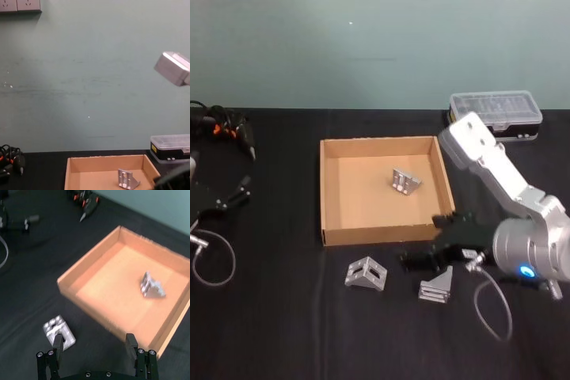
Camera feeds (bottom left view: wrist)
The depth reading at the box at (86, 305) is two hundred sixty-two millimetres.
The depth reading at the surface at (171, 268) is three hundred fifty-two millimetres.
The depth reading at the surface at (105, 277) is three hundred thirty-three millimetres.
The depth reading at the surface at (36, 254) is three hundred sixty-five millimetres.
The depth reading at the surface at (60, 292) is three hundred twelve millimetres.
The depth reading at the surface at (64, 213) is four hundred fifty-nine millimetres.
